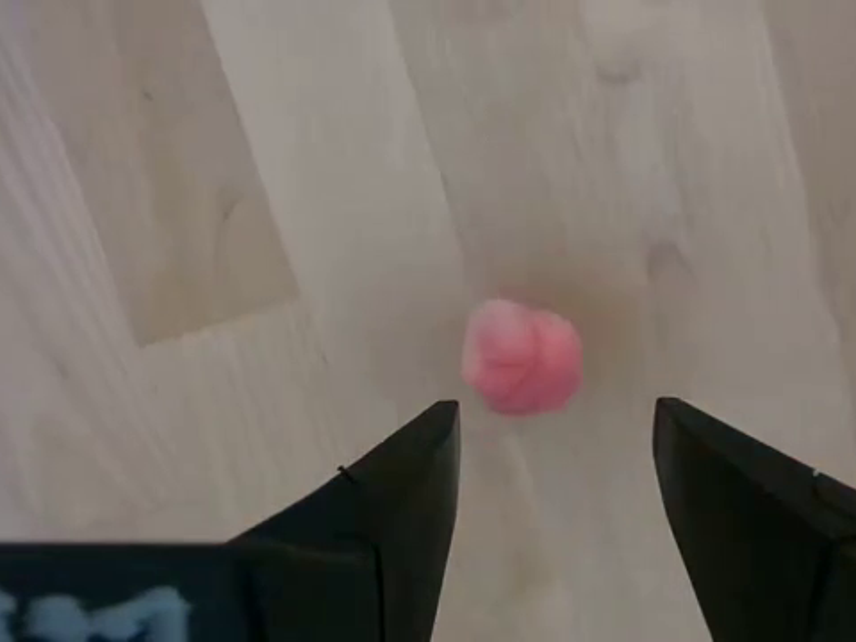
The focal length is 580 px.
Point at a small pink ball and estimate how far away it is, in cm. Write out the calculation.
Location: (523, 339)
Endpoints: (462, 357), (582, 357)
Span in the image = 582 - 462 = 120 px
True span ≈ 3.0 cm
Depth = focal length × true span / span in the image = 580 × 3.0 / 120 = 14.5 cm
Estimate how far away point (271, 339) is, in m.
0.158
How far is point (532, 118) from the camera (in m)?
0.152
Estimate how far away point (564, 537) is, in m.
0.166
